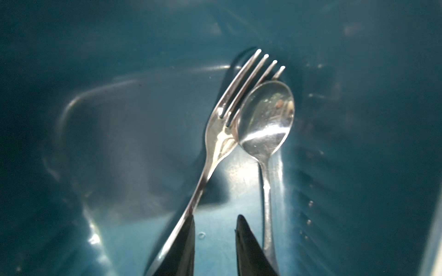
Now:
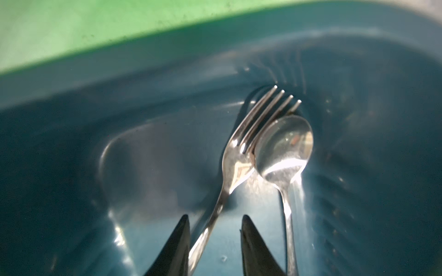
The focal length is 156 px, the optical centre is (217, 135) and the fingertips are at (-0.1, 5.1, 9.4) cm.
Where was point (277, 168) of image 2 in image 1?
[258, 141]
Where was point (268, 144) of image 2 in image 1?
[251, 113]
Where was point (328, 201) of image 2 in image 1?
[305, 173]
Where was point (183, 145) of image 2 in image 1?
[162, 114]
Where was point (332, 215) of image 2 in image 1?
[308, 187]
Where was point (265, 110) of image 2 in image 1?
[250, 76]
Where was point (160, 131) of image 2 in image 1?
[134, 94]
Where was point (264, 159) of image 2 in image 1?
[246, 130]
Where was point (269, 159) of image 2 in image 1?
[251, 131]
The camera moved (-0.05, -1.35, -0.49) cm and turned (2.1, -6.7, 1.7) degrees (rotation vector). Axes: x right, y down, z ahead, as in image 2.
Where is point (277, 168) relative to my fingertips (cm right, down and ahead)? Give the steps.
In image 1: (258, 141)
Lens distortion: small
With the camera's turn undone = (258, 141) rotated by (-2.1, 6.7, -1.7) degrees = (279, 146)
Disparity in y = 146 - 168 = -22 px
Pixels from centre = 146 - 135 = 11 px
Depth = (focal length × move down - pixels from centre × move ahead) / disparity = (156 × (-1.35) - 11 × (-0.49)) / (-22) = (-210.6 - (-5.39)) / (-22) = -205.21 / (-22) = 9.3 cm
Right of the camera = (x - centre x) × depth / focal length = (277 - 217) × 9.3 / 156 = 3.6 cm
Down from the camera = (y - centre y) × depth / focal length = (168 - 135) × 9.3 / 156 = 2.0 cm
From the fingertips = (right, down, depth) - fingertips = (3.6, 2.0, 9.3) - (-0.1, 5.1, 9.4) = (3.7, -3.1, -0.1) cm
Would the fingertips close on that exact spot? no
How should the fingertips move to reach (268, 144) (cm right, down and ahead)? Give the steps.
In image 1: (251, 113)
Lens distortion: small
With the camera's turn undone = (251, 113) rotated by (-2.1, 6.7, -1.7) degrees = (270, 117)
Disparity in y = 117 - 144 = -27 px
Pixels from centre = 117 - 135 = -18 px
Depth = (focal length × move down - pixels from centre × move ahead) / disparity = (156 × (-1.35) - (-18) × (-0.49)) / (-27) = (-210.6 - 8.82) / (-27) = -219.42 / (-27) = 8.1 cm
Right of the camera = (x - centre x) × depth / focal length = (268 - 217) × 8.1 / 156 = 2.6 cm
Down from the camera = (y - centre y) × depth / focal length = (144 - 135) × 8.1 / 156 = 0.5 cm
From the fingertips = (right, down, depth) - fingertips = (2.6, 0.5, 8.1) - (-0.1, 5.1, 9.4) = (2.7, -4.6, -1.3) cm
Would the fingertips close on that exact spot? no
